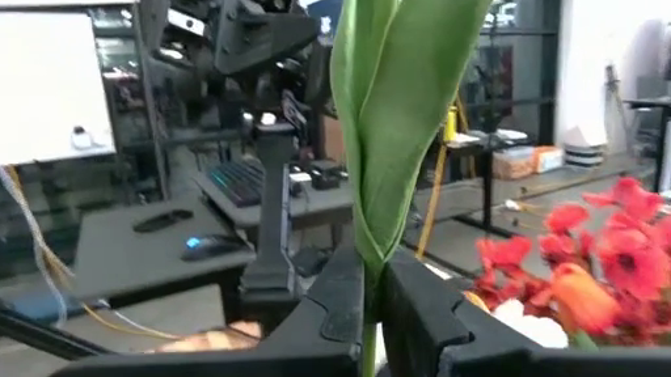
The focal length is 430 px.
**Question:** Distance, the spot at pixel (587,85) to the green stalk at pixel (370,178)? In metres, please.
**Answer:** approx 5.618 m

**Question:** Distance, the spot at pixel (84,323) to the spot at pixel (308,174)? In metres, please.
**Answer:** approx 1.961 m

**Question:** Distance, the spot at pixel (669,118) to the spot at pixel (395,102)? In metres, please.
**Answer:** approx 4.064 m

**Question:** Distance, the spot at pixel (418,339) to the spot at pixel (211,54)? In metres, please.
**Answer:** approx 0.275 m

